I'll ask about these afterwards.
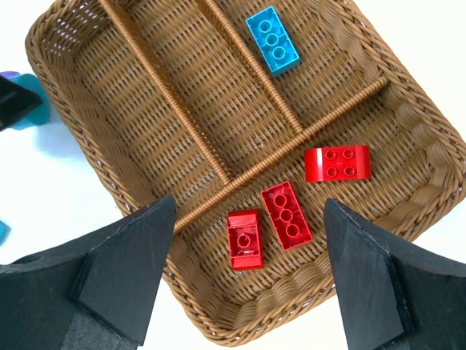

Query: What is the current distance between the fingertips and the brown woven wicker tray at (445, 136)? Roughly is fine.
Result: Around 21 centimetres
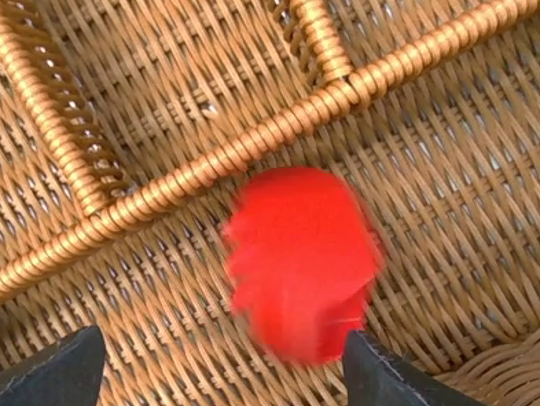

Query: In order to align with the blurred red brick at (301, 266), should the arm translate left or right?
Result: Right
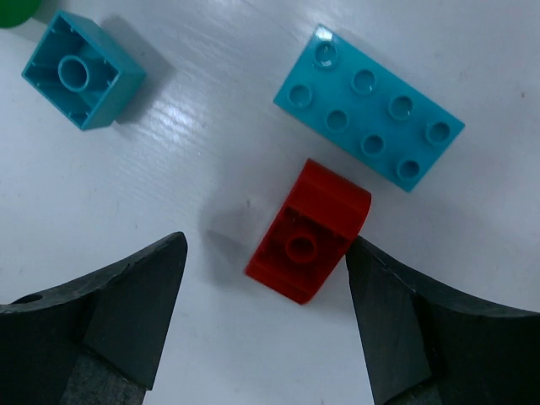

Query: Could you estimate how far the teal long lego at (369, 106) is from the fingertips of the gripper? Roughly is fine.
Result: Around 7 centimetres
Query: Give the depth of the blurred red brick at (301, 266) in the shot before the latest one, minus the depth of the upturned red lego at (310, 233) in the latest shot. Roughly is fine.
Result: 4 centimetres
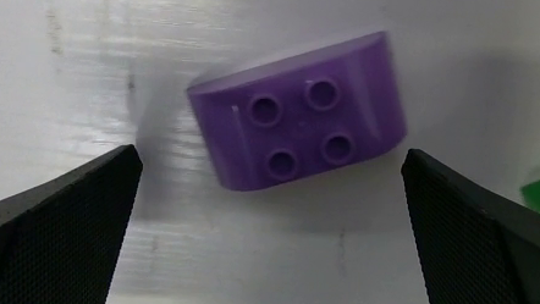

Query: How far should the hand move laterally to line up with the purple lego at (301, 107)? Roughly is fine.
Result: 1 centimetre right
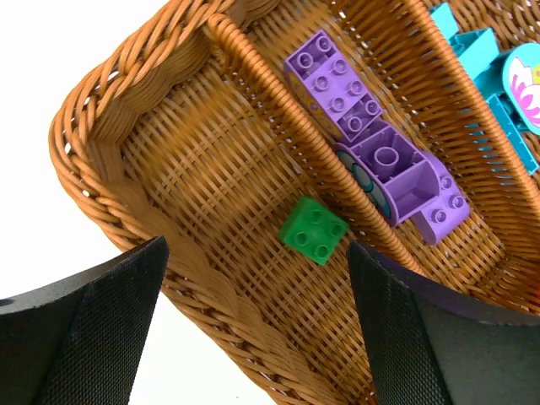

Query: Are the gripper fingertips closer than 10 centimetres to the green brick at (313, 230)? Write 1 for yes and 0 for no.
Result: 1
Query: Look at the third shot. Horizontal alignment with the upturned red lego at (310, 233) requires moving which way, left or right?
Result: Right
